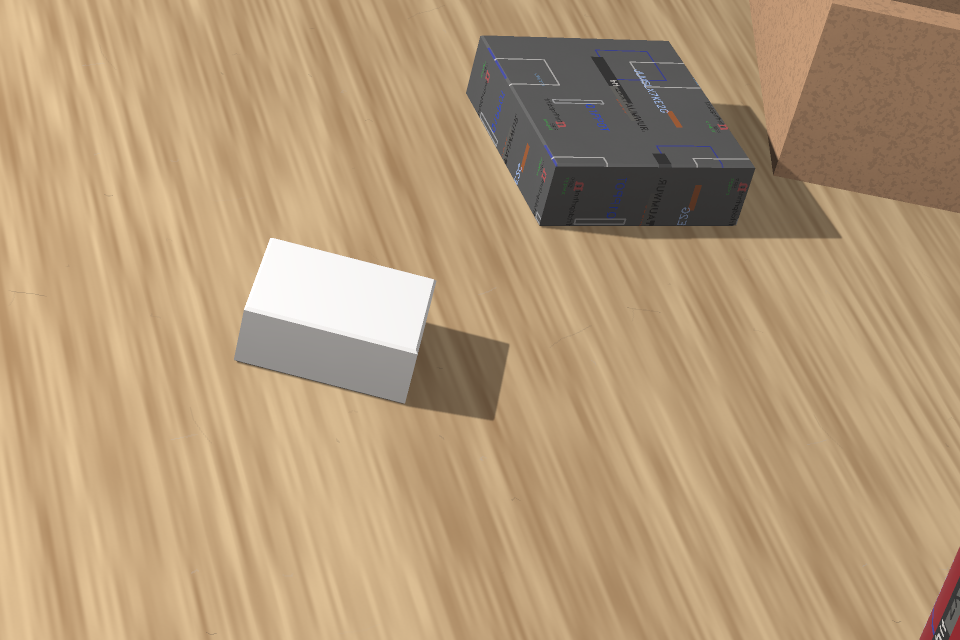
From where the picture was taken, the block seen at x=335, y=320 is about 77.2 centimeters away.
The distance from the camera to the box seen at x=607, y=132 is 89.0 centimeters.
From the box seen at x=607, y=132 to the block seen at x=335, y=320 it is 16.3 centimeters.
